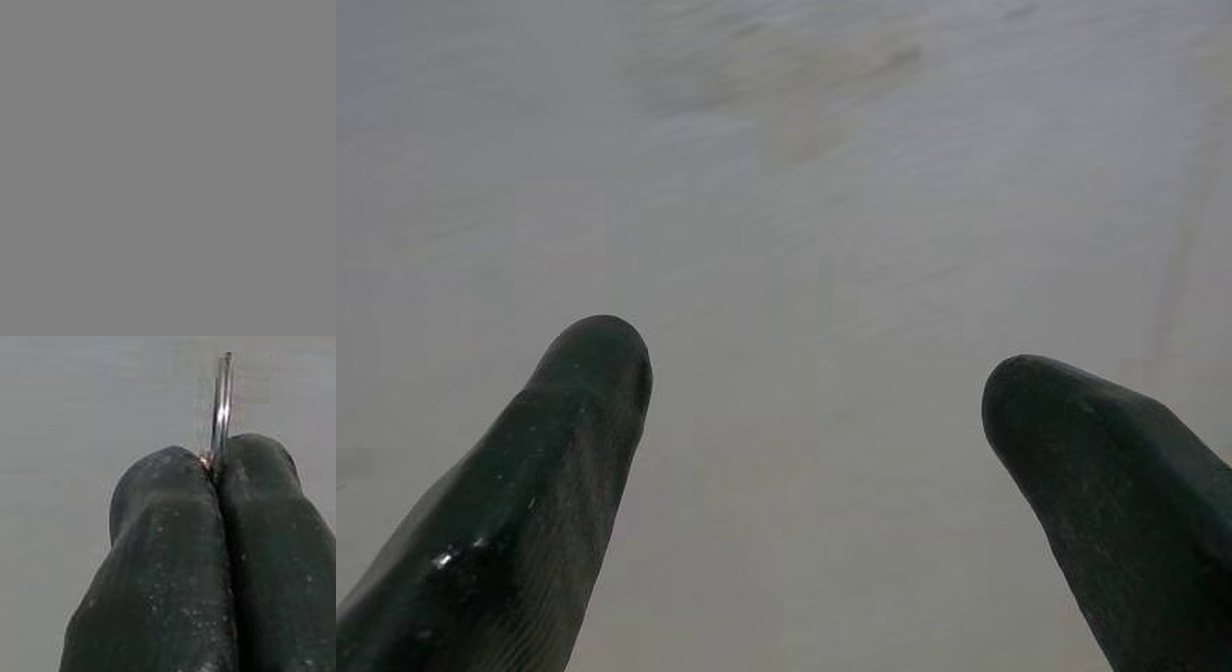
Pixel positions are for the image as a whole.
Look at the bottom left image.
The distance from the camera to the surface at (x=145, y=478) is 8.6 cm.
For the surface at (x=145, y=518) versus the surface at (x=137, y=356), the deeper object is the surface at (x=137, y=356).
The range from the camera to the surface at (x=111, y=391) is 30.0 cm.
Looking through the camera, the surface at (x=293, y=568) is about 6.6 cm away.
